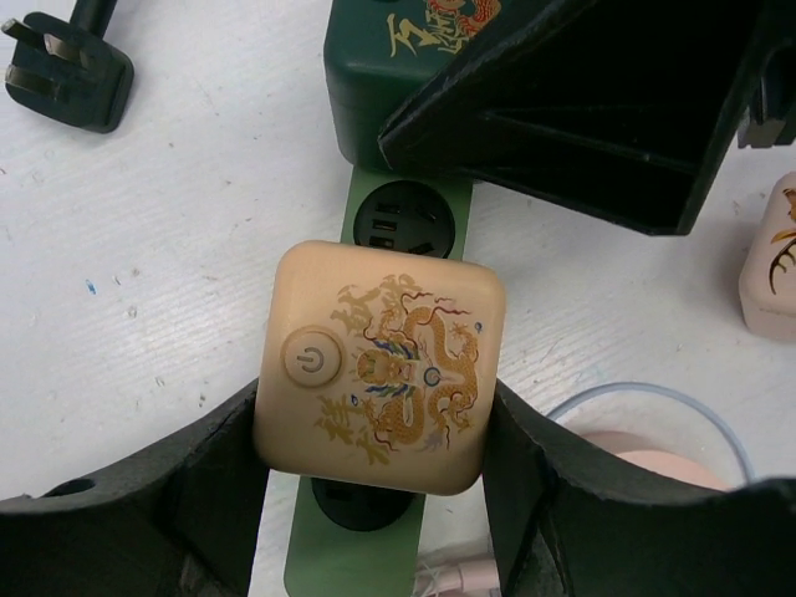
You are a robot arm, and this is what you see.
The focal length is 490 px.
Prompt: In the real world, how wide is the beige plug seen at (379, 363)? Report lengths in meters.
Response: 0.055 m.

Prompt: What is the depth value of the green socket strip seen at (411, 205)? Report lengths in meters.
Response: 0.159 m.

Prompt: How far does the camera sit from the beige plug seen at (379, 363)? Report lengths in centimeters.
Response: 11.3 cm.

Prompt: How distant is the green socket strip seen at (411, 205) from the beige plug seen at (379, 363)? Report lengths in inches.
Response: 2.6 in.

